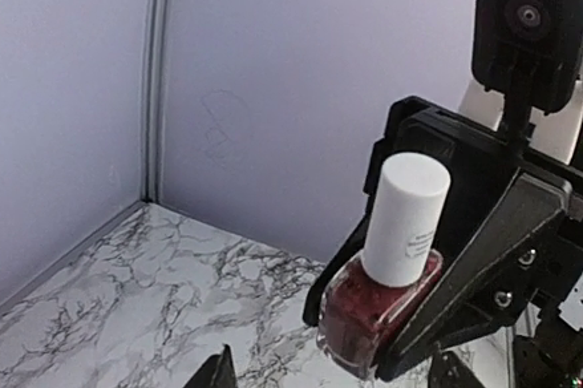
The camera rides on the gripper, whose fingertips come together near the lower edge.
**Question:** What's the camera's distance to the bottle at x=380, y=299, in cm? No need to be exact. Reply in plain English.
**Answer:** 11 cm from the camera.

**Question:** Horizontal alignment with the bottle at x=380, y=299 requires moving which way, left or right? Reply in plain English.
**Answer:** The bottle at x=380, y=299? right.

